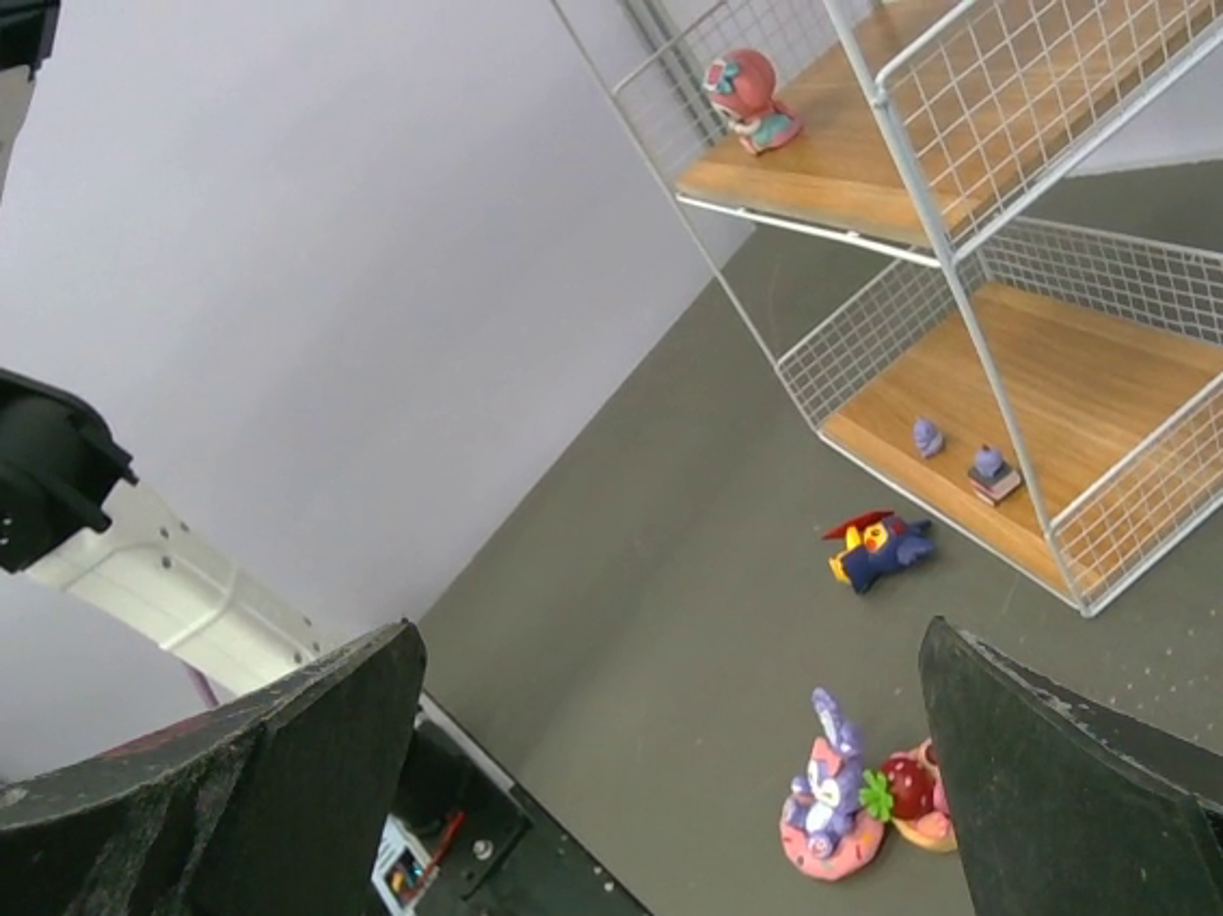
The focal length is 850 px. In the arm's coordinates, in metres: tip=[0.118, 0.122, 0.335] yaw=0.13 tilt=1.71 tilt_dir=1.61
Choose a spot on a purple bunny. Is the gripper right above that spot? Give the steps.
Purple bunny: at (824, 804)
Spot straight below the gripper: below the picture
Gap right in the picture ≈ -0.090 m
Gap up in the picture ≈ 0.147 m
Picture right, in the arm's axes = (cos(yaw), sin(yaw)) = (cos(0.13), sin(0.13)) = (0.992, 0.130)
Picture up, in the arm's axes = (-sin(yaw), cos(yaw)) = (-0.130, 0.992)
Move = gap right × picture right + gap up × picture up = -0.090 × (0.992, 0.130) + 0.147 × (-0.130, 0.992) = (-0.108, 0.134) m
New position = tip + move = (0.118, 0.122) + (-0.108, 0.134) = (0.010, 0.256) m
Distance to move = √((-0.108)² + 0.134²) = 0.172 m
Lined up (within 0.02 m)? 0.172 ≥ 0.02, so no
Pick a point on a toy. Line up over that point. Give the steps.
Toy: at (742, 81)
Spot straight below the gripper: below the picture
Gap right in the picture ≈ 0.027 m
Gap up in the picture ≈ 0.416 m
Picture right, in the arm's axes = (cos(yaw), sin(yaw)) = (cos(0.13), sin(0.13)) = (0.992, 0.130)
Picture up, in the arm's axes = (-sin(yaw), cos(yaw)) = (-0.130, 0.992)
Move = gap right × picture right + gap up × picture up = 0.027 × (0.992, 0.130) + 0.416 × (-0.130, 0.992) = (-0.027, 0.416) m
New position = tip + move = (0.118, 0.122) + (-0.027, 0.416) = (0.091, 0.538) m
Distance to move = √((-0.027)² + 0.416²) = 0.417 m
Lined up before moving (within 0.02 m)? 0.417 ≥ 0.02, so no
